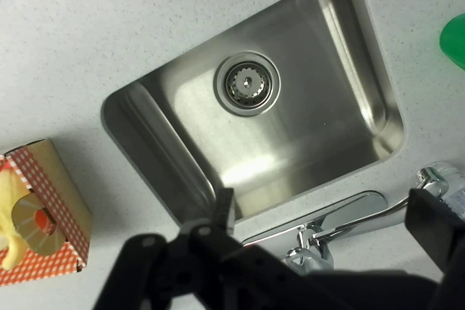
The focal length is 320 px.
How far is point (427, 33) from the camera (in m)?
0.40
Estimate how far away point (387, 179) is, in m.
0.49
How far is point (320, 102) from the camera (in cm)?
59.5
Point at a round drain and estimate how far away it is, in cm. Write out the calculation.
Location: (247, 78)
Opposite edges: (215, 83), (279, 83)
Size in the image = 279 - 215 = 64 px
Physical size: about 11.9 cm
Distance from the camera = focal length * physical size / size in the image = 320 * 11.9 / 64 = 59.5 cm
